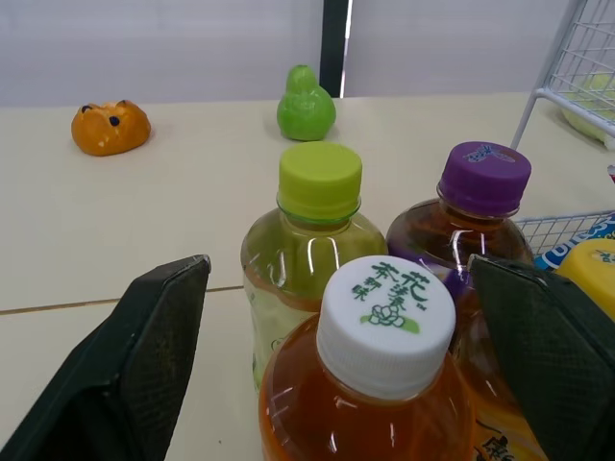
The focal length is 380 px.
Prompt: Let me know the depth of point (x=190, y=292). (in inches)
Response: 3.3 inches

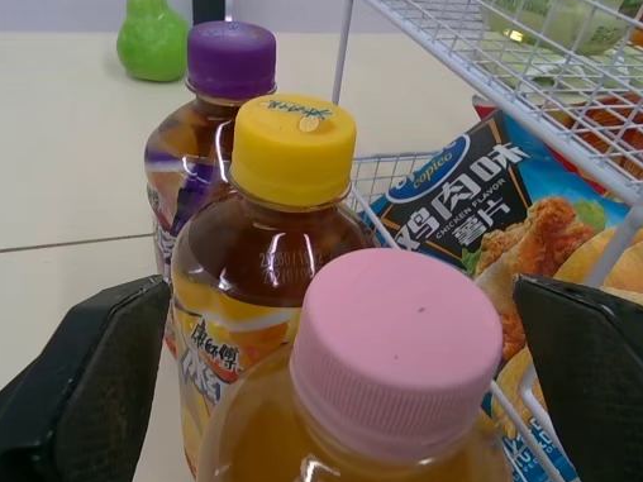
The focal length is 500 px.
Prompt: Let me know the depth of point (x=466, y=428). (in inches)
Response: 2.8 inches

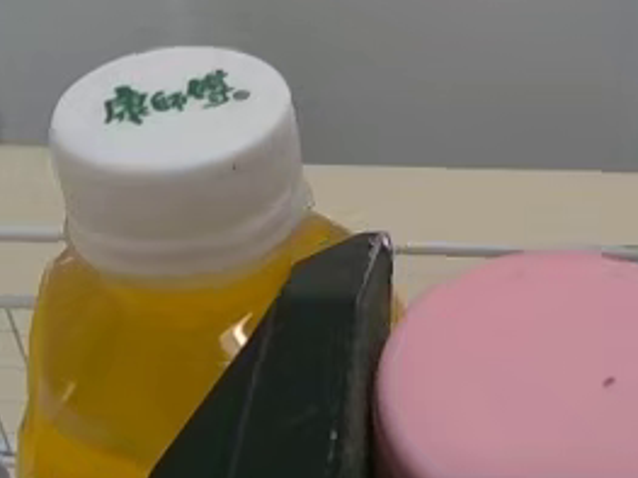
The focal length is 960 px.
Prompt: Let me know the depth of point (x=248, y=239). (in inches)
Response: 4.6 inches

